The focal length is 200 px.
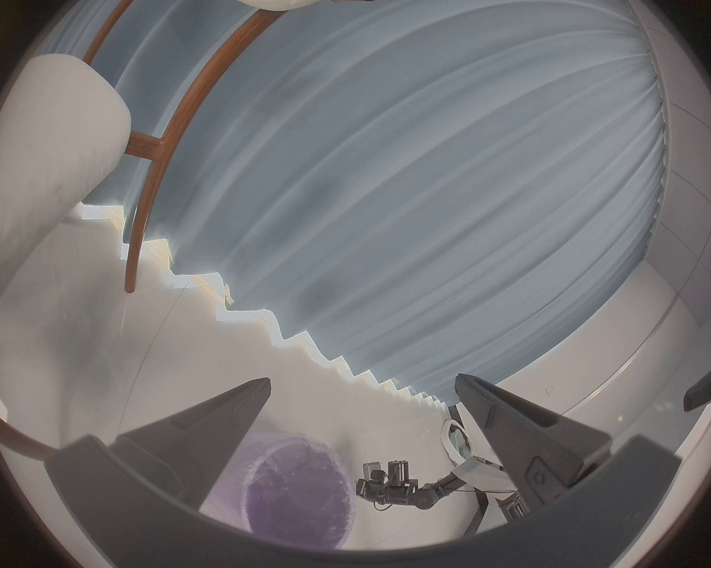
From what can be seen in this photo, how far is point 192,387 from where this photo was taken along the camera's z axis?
366mm

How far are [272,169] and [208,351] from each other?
48.9 cm

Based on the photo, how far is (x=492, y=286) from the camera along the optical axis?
2.156 ft

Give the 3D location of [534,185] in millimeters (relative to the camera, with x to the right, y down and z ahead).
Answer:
(570, -315, 459)

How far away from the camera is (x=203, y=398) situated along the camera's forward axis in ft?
1.230

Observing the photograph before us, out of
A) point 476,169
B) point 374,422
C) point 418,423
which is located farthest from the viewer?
point 418,423

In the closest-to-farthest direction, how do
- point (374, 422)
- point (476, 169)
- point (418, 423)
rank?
point (476, 169) → point (374, 422) → point (418, 423)

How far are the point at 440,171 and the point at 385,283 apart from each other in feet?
1.274

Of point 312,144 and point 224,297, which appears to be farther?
point 224,297

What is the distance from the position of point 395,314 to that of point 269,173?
560 millimetres

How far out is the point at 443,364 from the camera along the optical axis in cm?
101.3

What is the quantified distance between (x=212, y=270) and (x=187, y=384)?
0.339m

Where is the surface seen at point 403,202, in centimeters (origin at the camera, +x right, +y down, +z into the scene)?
(12.5, -21.3, 48.8)

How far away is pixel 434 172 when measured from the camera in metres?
0.426

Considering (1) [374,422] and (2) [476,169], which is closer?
(2) [476,169]

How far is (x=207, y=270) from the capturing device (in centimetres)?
52.5

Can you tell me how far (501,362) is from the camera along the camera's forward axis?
3.853 ft

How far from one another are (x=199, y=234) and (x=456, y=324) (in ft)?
2.895

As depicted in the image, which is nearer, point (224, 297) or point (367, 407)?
point (224, 297)

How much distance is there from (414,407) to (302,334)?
39.57 inches

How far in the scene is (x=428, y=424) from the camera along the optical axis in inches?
48.95

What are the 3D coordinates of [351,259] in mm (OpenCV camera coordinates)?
(-11, -70, 577)

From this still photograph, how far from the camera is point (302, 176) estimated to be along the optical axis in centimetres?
42.9
